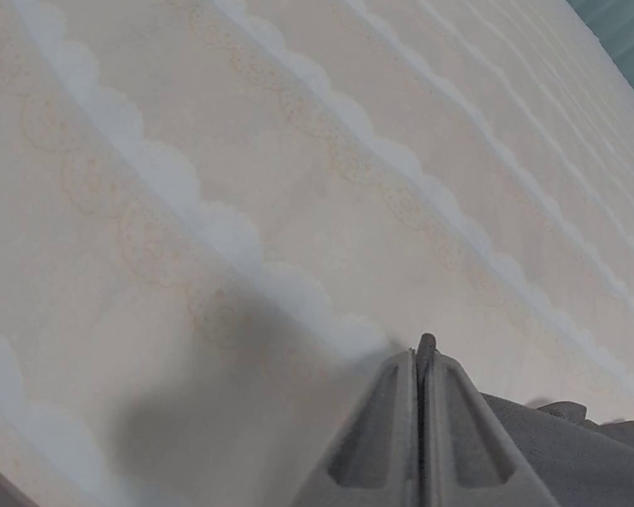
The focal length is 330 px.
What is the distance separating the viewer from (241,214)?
0.111 meters

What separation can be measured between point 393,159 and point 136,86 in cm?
10.8

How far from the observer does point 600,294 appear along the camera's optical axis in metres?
0.179

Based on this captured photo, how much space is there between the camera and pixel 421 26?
18.3 cm

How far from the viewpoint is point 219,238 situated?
0.350 ft

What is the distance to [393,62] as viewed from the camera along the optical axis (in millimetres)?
159

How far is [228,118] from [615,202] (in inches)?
13.90

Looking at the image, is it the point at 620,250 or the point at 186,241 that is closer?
the point at 186,241

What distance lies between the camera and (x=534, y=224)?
169 millimetres

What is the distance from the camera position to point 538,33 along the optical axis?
11.78 inches

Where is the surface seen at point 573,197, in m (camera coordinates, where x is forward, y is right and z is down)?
(0.200, 0.198, -0.039)

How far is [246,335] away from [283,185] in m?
0.052

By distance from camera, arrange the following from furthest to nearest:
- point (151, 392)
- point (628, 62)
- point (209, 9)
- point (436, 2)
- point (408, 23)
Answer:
point (628, 62)
point (436, 2)
point (408, 23)
point (209, 9)
point (151, 392)

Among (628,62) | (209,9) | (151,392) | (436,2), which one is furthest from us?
(628,62)

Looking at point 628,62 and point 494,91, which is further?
point 628,62

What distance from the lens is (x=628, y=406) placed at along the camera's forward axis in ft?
0.525

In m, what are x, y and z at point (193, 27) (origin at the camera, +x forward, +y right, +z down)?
(0.120, -0.058, -0.090)

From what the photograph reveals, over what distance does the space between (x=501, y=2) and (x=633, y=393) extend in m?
0.439

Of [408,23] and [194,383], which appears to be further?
[408,23]

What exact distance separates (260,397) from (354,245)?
0.197 feet

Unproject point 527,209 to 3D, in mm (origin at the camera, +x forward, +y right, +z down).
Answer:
(170, 126, -24)

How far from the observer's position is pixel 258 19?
5.22 inches

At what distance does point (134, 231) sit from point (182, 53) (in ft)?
0.235
